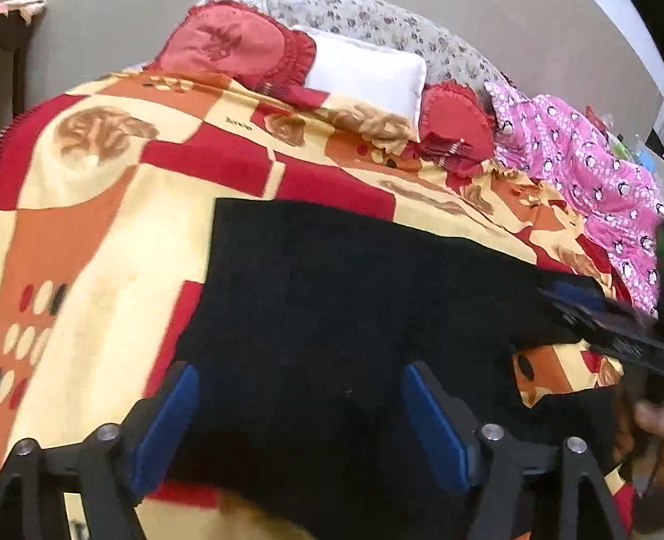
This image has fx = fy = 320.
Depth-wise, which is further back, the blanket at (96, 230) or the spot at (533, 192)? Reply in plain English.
Measured from the camera, the farther of the blanket at (96, 230) and the spot at (533, 192) is the spot at (533, 192).
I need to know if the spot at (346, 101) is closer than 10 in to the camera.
No.
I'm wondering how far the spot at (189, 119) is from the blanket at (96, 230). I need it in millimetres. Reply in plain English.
The blanket at (96, 230) and the spot at (189, 119) are 353 mm apart.
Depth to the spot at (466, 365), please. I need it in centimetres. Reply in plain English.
The range from the camera to the spot at (466, 365) is 23.1 cm.
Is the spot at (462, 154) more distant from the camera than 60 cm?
Yes.
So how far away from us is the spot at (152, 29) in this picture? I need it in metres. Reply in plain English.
In this image, the depth of the spot at (152, 29) is roughly 0.851 m.
